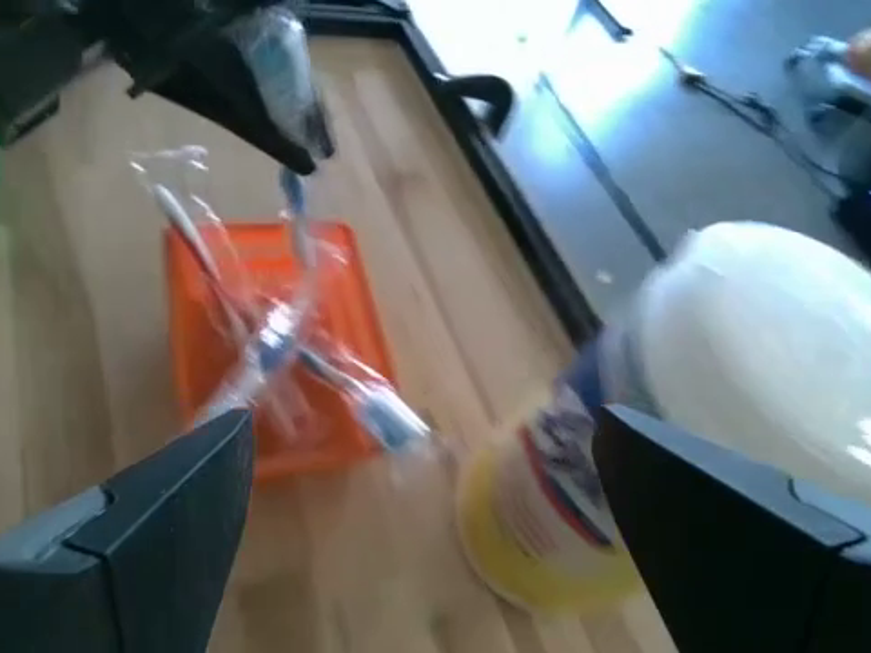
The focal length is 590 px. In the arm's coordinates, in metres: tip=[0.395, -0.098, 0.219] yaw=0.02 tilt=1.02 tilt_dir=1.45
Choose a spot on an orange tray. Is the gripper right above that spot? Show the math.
Orange tray: at (322, 450)
Going straight down, the gripper lands at: (299, 635)
Error right in the image ≈ 0.000 m
Error up in the image ≈ 0.075 m
Image right, in the arm's axes = (cos(yaw), sin(yaw)) = (cos(0.02), sin(0.02)) = (1.000, 0.020)
Image up, in the arm's axes = (-sin(yaw), cos(yaw)) = (-0.020, 1.000)
Move = error right · image right + error up · image up = 0.000 · (1.000, 0.020) + 0.075 · (-0.020, 1.000) = (-0.002, 0.075) m
Target = tip + move = (0.395, -0.098) + (-0.002, 0.075) = (0.393, -0.023) m
Distance to move = √((-0.002)² + 0.075²) = 0.075 m
Lined up (within 0.02 m)? 0.075 ≥ 0.02, so no
